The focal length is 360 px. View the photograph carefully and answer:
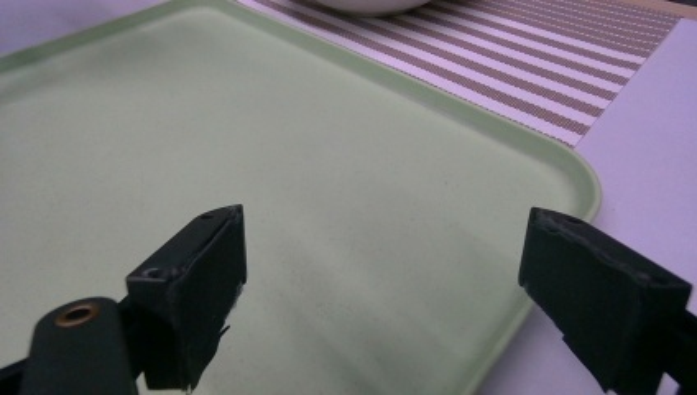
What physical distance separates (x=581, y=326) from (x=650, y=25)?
0.330 metres

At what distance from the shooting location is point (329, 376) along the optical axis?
0.124 metres

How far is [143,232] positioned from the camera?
0.558 ft

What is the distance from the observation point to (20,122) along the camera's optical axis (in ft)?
0.773

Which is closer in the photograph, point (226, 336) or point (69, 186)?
point (226, 336)

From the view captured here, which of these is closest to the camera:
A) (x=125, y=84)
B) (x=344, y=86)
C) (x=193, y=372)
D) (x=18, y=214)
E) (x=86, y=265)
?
(x=193, y=372)

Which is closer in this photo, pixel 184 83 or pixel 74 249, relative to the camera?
pixel 74 249

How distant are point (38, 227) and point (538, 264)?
0.219 m

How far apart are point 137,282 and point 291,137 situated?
0.156 meters

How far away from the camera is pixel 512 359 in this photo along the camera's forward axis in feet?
0.417

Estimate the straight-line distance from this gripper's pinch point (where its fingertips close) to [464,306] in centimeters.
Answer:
5.7

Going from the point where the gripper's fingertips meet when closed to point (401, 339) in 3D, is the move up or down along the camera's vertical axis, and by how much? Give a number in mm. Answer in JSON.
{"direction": "down", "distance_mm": 46}

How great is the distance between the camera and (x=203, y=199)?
0.596ft

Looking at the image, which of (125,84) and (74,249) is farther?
(125,84)

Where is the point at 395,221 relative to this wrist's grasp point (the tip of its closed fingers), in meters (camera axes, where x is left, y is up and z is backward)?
(-0.013, -0.005, -0.054)

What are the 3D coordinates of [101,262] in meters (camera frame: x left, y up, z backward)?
(0.111, -0.029, -0.160)

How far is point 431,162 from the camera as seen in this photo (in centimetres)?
18.9

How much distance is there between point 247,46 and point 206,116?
0.296 ft

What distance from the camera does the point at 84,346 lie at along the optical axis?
5.2cm

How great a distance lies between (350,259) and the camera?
0.154m

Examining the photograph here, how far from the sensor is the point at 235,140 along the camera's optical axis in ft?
0.693

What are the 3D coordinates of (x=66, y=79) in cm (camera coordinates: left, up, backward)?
(21.4, 8.9, -27.0)

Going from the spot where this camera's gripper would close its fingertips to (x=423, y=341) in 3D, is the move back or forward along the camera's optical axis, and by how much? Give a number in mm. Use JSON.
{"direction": "forward", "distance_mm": 18}

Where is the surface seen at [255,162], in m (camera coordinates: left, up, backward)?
(0.051, 0.019, -0.197)

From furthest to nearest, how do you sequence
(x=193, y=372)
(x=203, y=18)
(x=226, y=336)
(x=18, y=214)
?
(x=203, y=18)
(x=18, y=214)
(x=226, y=336)
(x=193, y=372)

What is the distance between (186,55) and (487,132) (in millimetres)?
237

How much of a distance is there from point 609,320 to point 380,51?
9.82 inches
